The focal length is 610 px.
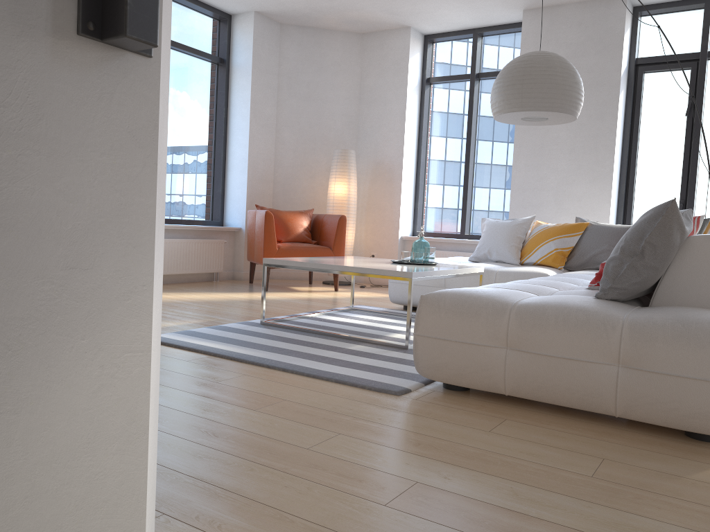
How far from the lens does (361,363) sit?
3.02m

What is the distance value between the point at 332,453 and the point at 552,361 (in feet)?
3.15

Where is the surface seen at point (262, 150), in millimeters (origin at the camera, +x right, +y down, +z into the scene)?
(-1067, -1331, 7091)

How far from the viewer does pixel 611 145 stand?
233 inches

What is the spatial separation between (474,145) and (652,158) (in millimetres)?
1894

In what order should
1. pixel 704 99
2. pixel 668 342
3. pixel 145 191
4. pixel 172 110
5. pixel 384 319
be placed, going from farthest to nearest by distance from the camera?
pixel 172 110 > pixel 704 99 > pixel 384 319 > pixel 668 342 > pixel 145 191

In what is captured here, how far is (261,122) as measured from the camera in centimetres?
704

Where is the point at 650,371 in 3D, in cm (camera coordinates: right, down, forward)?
(102, 37, 213)

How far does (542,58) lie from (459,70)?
350cm

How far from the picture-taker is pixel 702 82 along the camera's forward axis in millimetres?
5788

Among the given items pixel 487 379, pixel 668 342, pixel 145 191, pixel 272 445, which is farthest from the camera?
pixel 487 379

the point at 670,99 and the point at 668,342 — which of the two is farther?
the point at 670,99

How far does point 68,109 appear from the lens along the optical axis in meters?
0.80

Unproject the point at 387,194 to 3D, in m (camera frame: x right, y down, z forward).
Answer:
(0.38, -0.85, 7.26)

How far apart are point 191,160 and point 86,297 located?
6.26 m

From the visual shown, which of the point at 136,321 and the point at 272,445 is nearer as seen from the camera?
the point at 136,321

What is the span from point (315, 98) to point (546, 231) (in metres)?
3.47

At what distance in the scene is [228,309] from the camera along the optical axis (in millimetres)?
4691

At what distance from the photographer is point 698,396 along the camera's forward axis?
6.74 ft

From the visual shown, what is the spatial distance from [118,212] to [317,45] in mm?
6894

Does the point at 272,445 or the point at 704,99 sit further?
the point at 704,99

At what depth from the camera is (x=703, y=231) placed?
131 inches

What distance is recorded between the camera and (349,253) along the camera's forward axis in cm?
705
